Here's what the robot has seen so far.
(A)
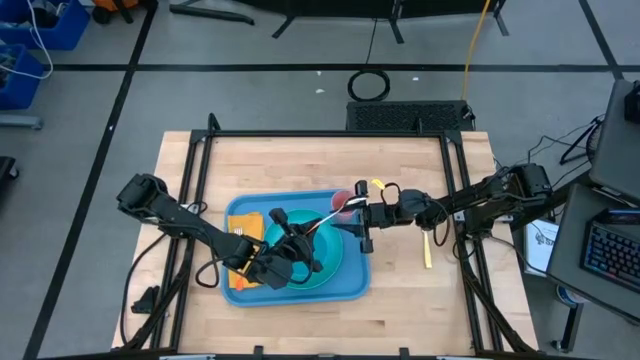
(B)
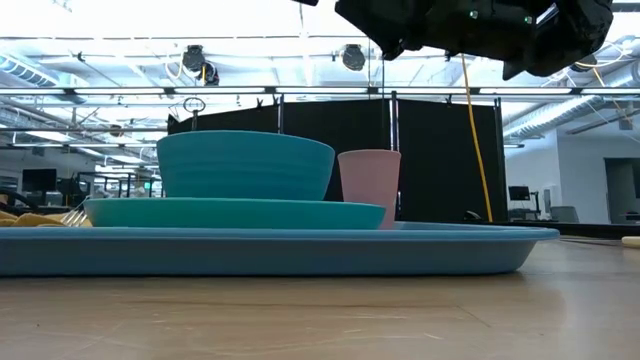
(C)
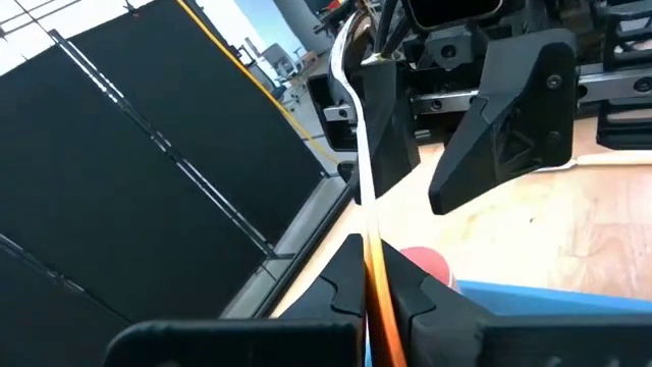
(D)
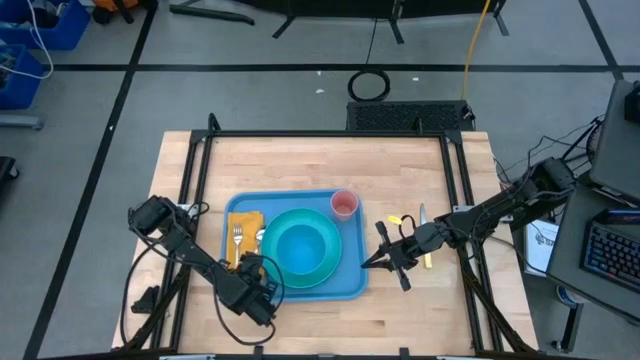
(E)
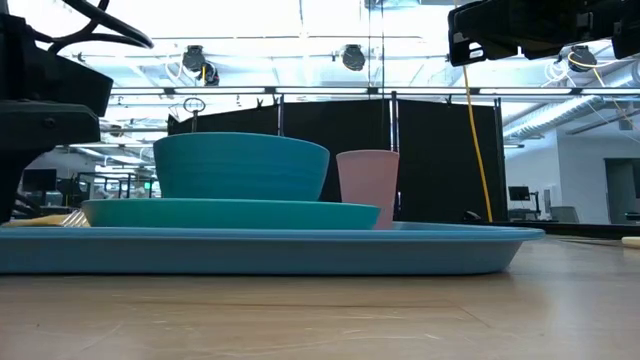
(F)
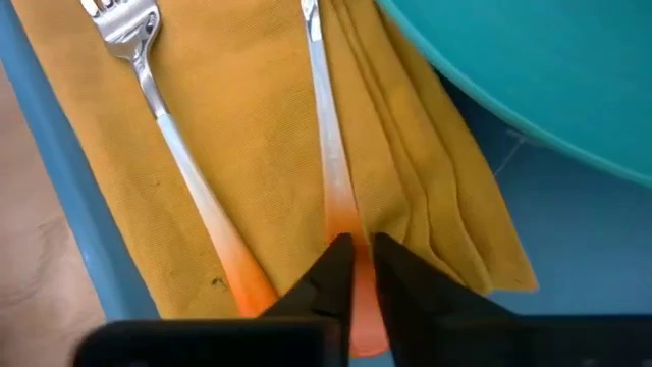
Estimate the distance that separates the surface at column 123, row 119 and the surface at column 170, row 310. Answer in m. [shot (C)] ~1.14 metres
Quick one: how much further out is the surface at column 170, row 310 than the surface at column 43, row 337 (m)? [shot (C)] ~0.36 metres
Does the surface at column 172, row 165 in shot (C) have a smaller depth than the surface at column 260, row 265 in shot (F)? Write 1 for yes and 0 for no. 0
